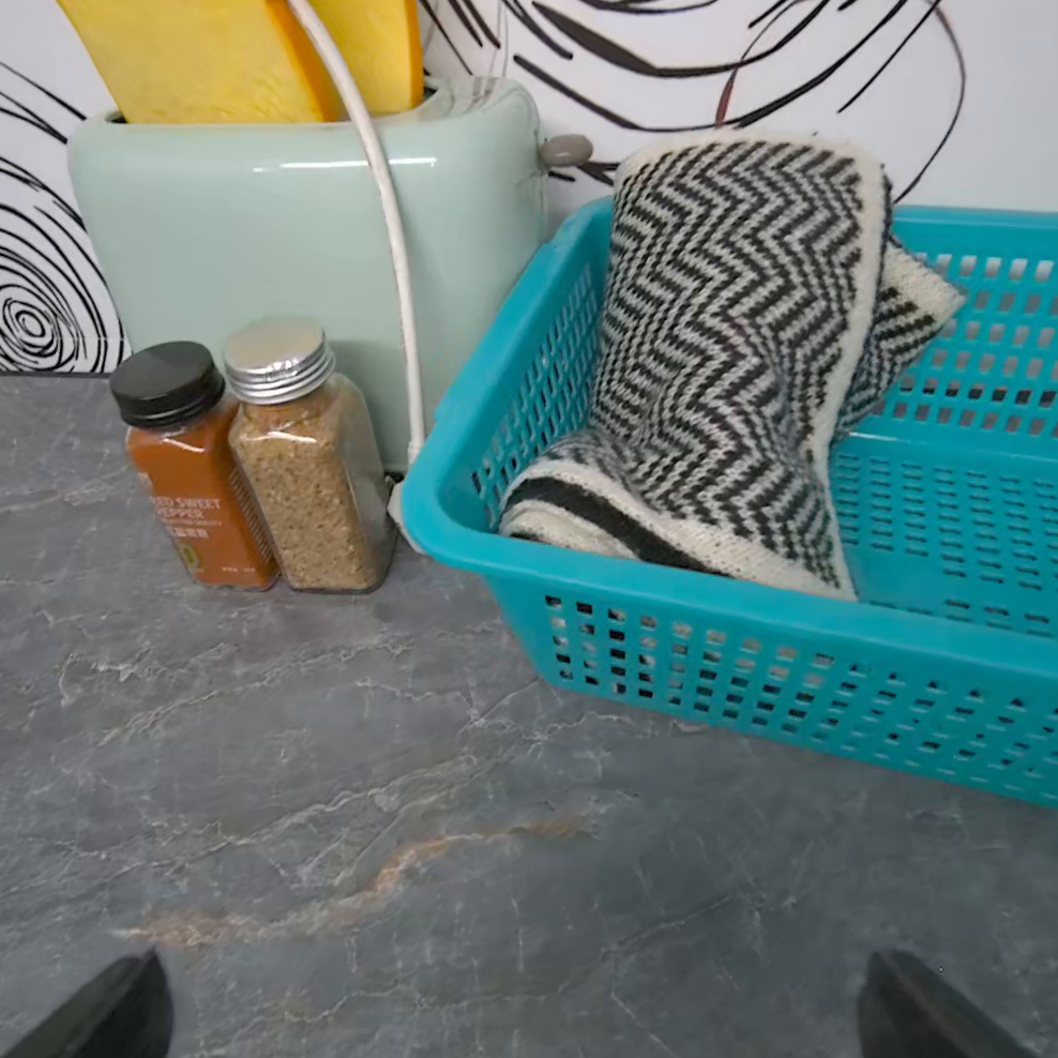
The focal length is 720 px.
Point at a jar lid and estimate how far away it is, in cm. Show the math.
Position in the image: (275, 352)
Edge pixels: (228, 379), (325, 340)
Size in pixels = √((325 - 228)² + (379 - 340)²) = 105 px
Physical size ≈ 4.0 cm
Depth = focal length · physical size / size in pixels = 720 · 4.0 / 105 = 27.4 cm
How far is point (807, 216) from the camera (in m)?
0.30
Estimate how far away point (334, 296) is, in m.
0.33
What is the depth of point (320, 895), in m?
0.26
